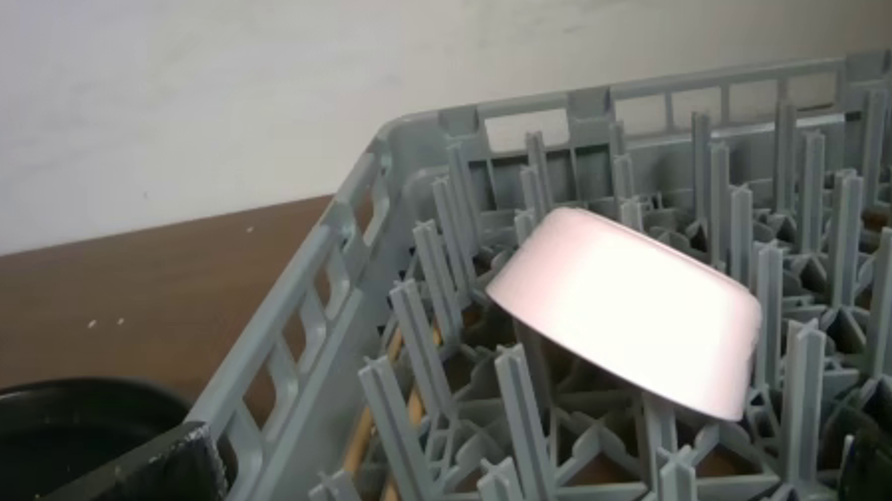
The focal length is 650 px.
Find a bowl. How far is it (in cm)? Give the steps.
Pixel: (614, 295)
Edge pixels: (518, 249), (749, 365)
Span in pixels = √((749 - 518)² + (365 - 249)²) = 258 px
Actual span ≈ 10.3 cm
Distance = focal length · actual span / span in pixels = 650 · 10.3 / 258 = 25.9 cm
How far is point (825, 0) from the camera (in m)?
0.58
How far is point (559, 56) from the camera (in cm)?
59.3
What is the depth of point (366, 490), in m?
0.30
